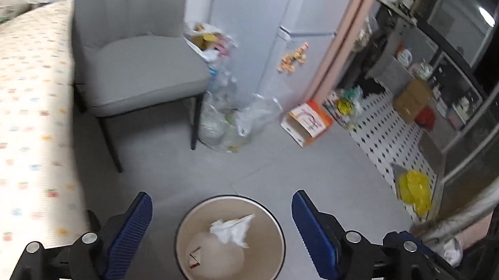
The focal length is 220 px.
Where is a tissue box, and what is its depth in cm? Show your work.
Position in the image: (308, 120)
Opposite edges: (293, 108), (319, 135)
Span in pixels = sqrt((319 - 293)^2 + (135 - 108)^2) = 37 px
Real span: about 21.1 cm
Distance from the camera = focal length * real span / span in pixels = 220 * 21.1 / 37 = 125.5 cm
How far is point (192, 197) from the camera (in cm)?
90.5
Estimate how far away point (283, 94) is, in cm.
109.8
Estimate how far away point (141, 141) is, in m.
1.016
